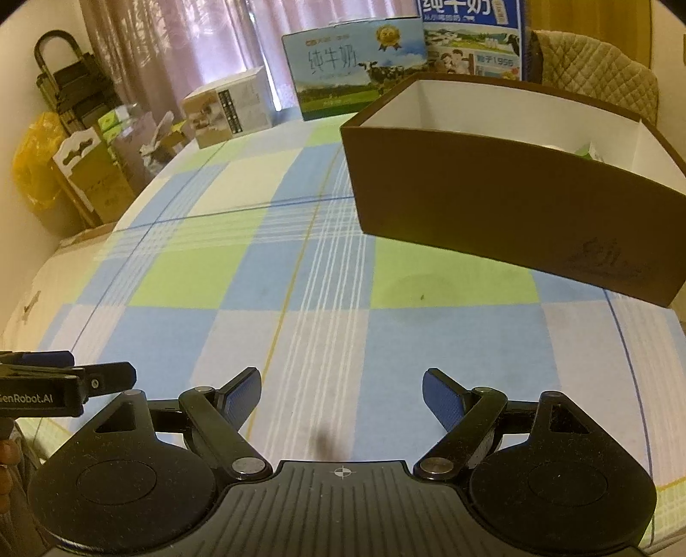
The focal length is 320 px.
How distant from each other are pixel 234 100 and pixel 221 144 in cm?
10.7

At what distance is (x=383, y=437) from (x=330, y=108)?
629mm

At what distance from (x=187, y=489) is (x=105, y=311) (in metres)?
0.406

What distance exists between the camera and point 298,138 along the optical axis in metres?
0.553

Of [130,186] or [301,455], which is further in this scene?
[130,186]

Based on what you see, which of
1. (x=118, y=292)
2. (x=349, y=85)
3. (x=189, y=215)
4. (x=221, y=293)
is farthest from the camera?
(x=349, y=85)

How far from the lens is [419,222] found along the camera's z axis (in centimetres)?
28.7

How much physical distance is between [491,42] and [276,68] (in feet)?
4.071

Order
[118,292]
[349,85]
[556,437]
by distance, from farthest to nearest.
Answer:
[349,85], [118,292], [556,437]

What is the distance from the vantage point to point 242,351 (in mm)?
261

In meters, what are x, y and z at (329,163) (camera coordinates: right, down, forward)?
(-0.020, -0.202, 0.458)

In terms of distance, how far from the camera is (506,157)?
0.197m

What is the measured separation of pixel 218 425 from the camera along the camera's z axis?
0.072 meters

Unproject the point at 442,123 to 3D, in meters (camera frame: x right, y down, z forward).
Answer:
(0.150, -0.260, 0.416)

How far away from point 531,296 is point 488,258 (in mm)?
57

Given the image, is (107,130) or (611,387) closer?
(611,387)

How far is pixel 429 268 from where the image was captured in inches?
11.19

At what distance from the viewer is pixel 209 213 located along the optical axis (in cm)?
43.3

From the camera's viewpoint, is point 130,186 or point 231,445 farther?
point 130,186

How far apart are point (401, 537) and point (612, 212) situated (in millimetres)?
261

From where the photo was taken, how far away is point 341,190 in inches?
15.76

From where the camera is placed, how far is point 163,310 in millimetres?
316

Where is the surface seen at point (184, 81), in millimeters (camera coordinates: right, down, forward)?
(-867, -1184, 1314)
